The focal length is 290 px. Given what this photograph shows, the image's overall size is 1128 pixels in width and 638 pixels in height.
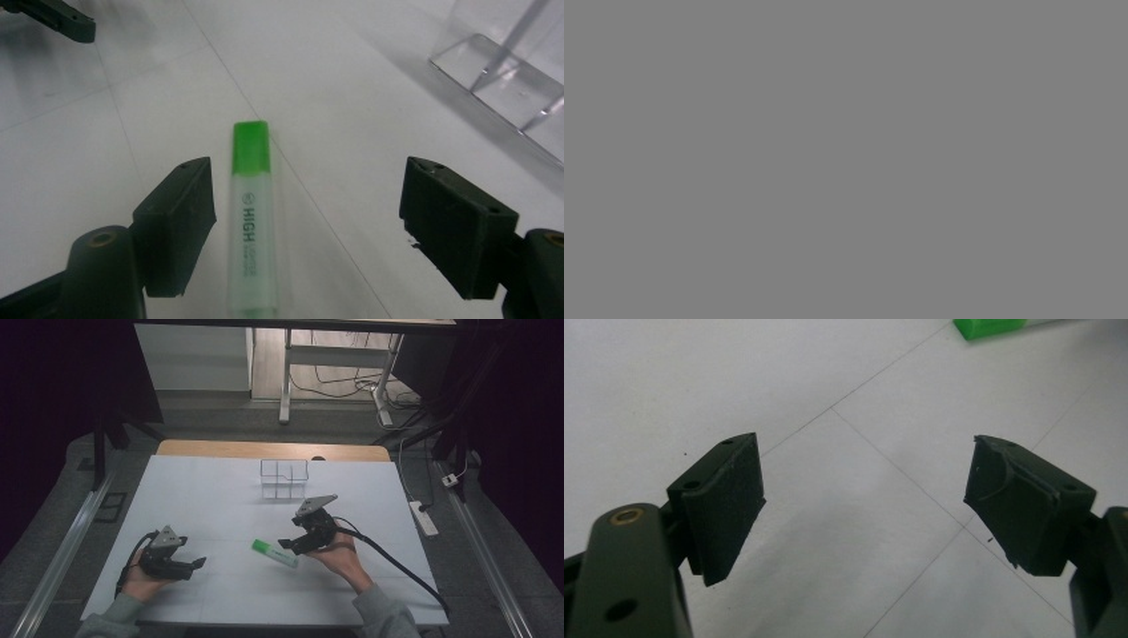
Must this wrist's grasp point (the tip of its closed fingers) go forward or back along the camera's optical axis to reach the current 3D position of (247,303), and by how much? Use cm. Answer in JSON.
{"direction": "forward", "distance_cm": 2.6}

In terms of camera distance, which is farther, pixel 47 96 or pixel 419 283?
pixel 47 96

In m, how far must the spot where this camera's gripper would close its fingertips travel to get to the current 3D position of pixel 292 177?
0.074

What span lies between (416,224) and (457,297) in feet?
0.293

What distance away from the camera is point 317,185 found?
18.2cm

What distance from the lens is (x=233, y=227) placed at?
0.522 feet

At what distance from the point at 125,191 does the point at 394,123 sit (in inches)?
7.39

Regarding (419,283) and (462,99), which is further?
(462,99)

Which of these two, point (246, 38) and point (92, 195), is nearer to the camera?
point (92, 195)

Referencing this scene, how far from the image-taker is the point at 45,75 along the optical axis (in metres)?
0.249

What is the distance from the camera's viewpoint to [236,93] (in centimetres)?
22.4

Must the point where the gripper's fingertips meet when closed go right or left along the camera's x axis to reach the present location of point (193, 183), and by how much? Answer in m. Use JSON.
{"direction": "left", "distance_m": 0.034}

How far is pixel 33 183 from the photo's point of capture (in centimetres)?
19.8

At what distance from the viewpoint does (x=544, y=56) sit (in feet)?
0.714

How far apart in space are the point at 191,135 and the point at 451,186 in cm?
17.3

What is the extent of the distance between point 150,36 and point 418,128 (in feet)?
0.797

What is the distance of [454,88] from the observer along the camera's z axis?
212mm

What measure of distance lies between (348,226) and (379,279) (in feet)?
0.106

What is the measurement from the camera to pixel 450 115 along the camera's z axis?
20.1cm

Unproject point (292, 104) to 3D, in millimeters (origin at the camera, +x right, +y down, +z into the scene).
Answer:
(8, -42, 215)

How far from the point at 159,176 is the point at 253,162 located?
0.223 feet

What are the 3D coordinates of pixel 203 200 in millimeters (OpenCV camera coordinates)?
(-24, 12, 89)

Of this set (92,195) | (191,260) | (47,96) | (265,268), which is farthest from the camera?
(47,96)

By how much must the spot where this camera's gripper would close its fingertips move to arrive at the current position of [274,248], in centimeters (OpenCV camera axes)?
(-1.2, 4.0, 4.6)

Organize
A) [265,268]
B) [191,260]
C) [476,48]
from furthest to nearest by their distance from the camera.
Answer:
[476,48], [265,268], [191,260]

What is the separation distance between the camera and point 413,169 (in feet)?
0.299

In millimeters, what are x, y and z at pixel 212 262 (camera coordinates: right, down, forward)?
(-39, 58, 164)
